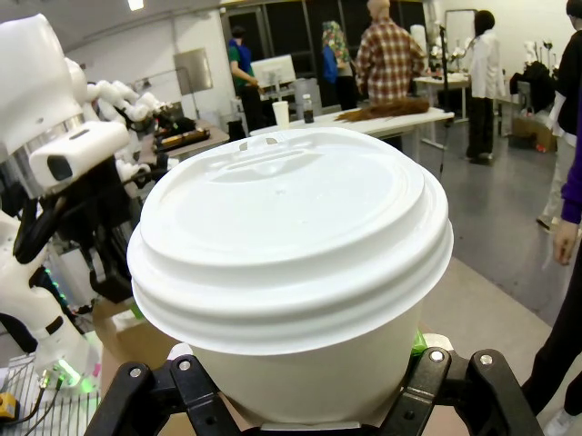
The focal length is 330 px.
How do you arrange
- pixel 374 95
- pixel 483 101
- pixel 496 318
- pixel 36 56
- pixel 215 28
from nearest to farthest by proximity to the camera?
pixel 36 56 → pixel 496 318 → pixel 374 95 → pixel 483 101 → pixel 215 28

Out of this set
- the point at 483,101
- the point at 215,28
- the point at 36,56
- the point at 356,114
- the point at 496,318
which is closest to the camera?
the point at 36,56

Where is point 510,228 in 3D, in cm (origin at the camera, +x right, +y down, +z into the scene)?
(167.4, 1.6, 214.5)

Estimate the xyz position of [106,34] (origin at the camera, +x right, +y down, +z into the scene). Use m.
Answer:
(-3.384, -3.539, 4.698)

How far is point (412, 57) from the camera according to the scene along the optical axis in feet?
7.386

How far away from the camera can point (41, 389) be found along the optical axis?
57.8cm

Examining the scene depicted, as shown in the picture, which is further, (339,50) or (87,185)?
(339,50)

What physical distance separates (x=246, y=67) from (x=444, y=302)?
3.739 meters

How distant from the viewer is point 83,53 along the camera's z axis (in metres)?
4.675

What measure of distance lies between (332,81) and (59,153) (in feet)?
15.096

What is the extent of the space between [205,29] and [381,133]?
5288mm

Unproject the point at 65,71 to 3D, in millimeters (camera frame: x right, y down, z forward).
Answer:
(-213, -147, 238)

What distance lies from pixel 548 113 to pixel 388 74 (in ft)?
8.861

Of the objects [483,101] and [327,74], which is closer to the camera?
[483,101]

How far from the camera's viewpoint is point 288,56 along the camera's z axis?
4.792 meters

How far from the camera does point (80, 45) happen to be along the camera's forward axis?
459.5 centimetres

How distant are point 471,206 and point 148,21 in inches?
235.96

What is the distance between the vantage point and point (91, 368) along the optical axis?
702 millimetres

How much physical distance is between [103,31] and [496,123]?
691.8 cm

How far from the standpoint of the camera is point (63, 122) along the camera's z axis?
238 mm

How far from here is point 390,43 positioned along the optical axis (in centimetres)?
211.7

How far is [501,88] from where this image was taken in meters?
2.953

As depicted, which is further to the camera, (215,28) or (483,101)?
(215,28)
